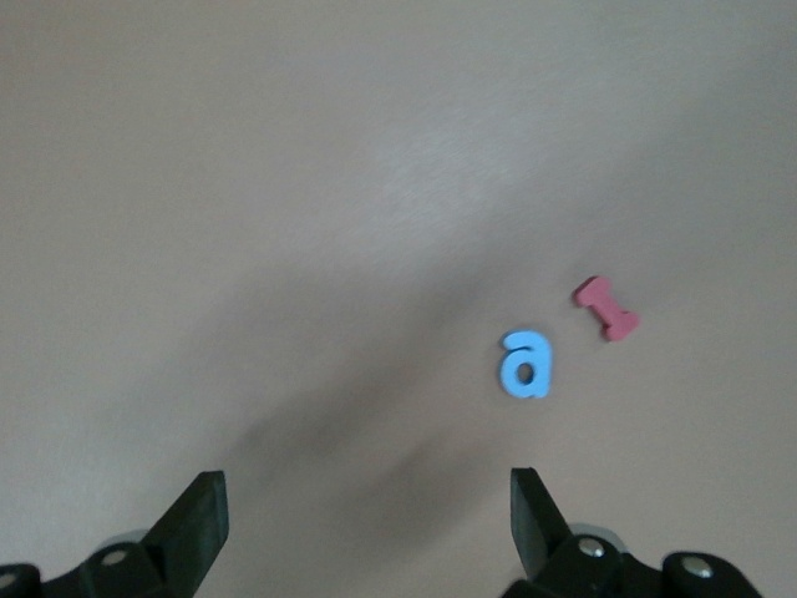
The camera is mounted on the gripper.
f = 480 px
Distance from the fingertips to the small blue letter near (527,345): 11 cm.
